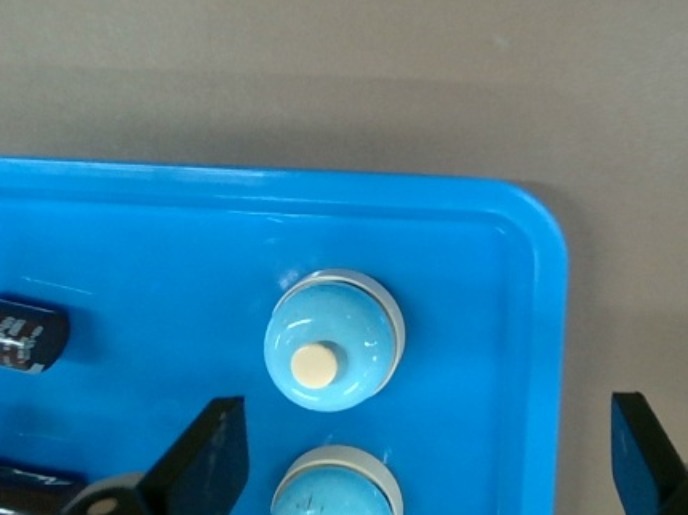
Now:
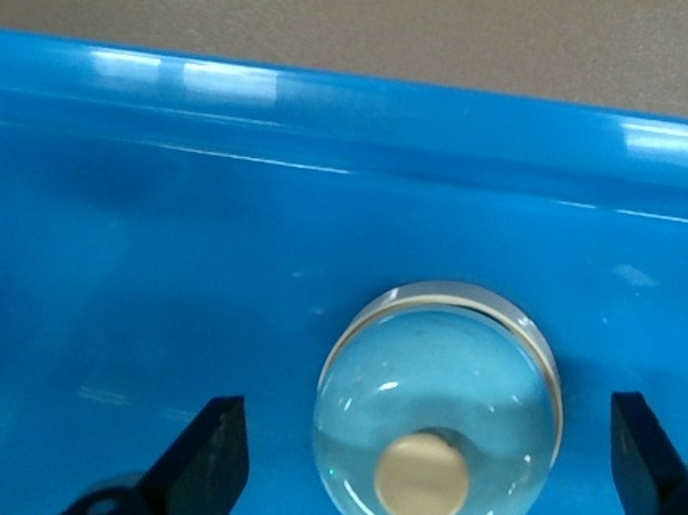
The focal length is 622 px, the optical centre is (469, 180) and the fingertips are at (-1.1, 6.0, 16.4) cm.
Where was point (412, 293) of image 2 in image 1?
[316, 276]
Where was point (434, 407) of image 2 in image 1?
[321, 330]
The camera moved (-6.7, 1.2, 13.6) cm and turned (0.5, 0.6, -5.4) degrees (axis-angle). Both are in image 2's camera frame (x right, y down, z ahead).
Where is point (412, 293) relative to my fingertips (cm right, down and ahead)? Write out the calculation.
Same point in image 1: (316, 276)
Lens distortion: small
Corrected for the turn = (316, 276) rotated by (-0.5, -0.6, 5.4) degrees = (300, 267)
Disparity in x = 300 - 412 = -112 px
Pixels from centre = 300 - 469 = -169 px
Depth = (focal length × move right - pixels from centre × move ahead) / disparity = (622 × (-6.7) - (-169) × 13.6) / (-112) = (-4167.4 - (-2298.4)) / (-112) = -1869 / (-112) = 16.7 cm
Right of the camera = (x - centre x) × depth / focal length = (412 - 469) × 16.7 / 622 = -1.5 cm
Down from the camera = (y - centre y) × depth / focal length = (293 - 180) × 16.7 / 622 = 3.0 cm
Offset = (right, down, depth) - fingertips = (-1.5, 3.0, 16.7) - (-1.1, 6.0, 16.4) = (-0.4, -3.0, 0.3) cm
Between the fingers? no
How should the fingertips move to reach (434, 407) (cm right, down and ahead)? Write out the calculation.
Same point in image 1: (321, 330)
Lens distortion: small
Corrected for the turn = (321, 330) rotated by (-0.5, -0.6, 5.4) degrees = (300, 321)
Disparity in x = 300 - 434 = -134 px
Pixels from centre = 300 - 469 = -169 px
Depth = (focal length × move right - pixels from centre × move ahead) / disparity = (622 × (-6.7) - (-169) × 13.6) / (-134) = (-4167.4 - (-2298.4)) / (-134) = -1869 / (-134) = 13.9 cm
Right of the camera = (x - centre x) × depth / focal length = (434 - 469) × 13.9 / 622 = -0.8 cm
Down from the camera = (y - centre y) × depth / focal length = (407 - 180) × 13.9 / 622 = 5.1 cm
Offset = (right, down, depth) - fingertips = (-0.8, 5.1, 13.9) - (-1.1, 6.0, 16.4) = (0.3, -0.9, -2.5) cm
Between the fingers? maybe
